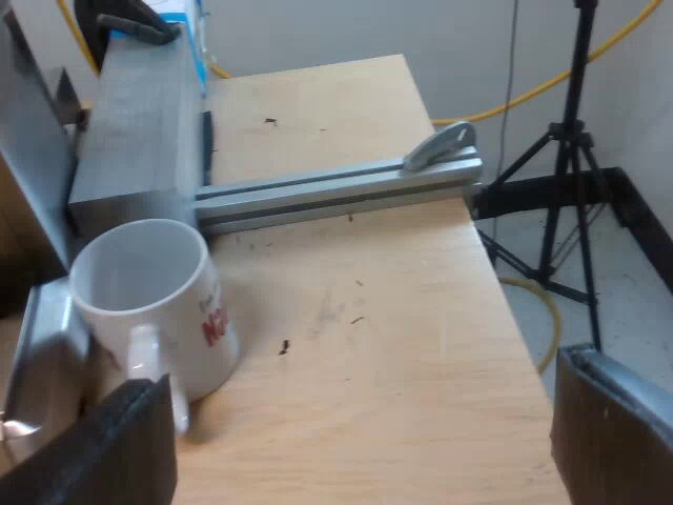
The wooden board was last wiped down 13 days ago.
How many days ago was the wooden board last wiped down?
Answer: It was last wiped down 13 days ago.
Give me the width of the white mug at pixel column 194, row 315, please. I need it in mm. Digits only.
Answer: 77
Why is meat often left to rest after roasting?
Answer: Resting lets the juices settle back through the meat, so less runs out when it is cut.
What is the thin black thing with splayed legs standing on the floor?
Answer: A tripod
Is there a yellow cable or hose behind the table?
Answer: Yes, there is
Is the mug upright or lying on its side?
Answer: Upright
